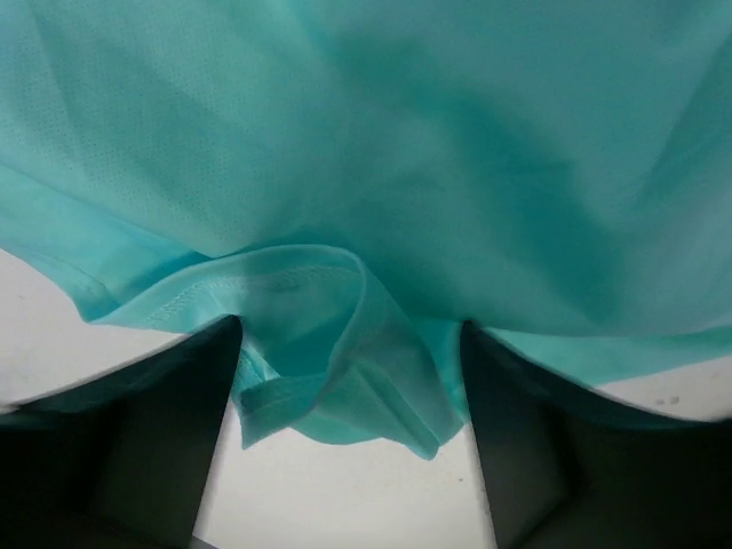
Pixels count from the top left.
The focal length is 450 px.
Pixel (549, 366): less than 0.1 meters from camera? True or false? False
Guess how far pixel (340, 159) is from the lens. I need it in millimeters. 137 millimeters
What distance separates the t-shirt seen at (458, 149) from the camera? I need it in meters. 0.131 meters
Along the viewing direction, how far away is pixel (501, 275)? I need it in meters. 0.146 meters
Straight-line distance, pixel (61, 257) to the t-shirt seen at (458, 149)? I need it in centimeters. 18.4 centimeters
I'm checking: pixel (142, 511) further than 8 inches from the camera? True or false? False
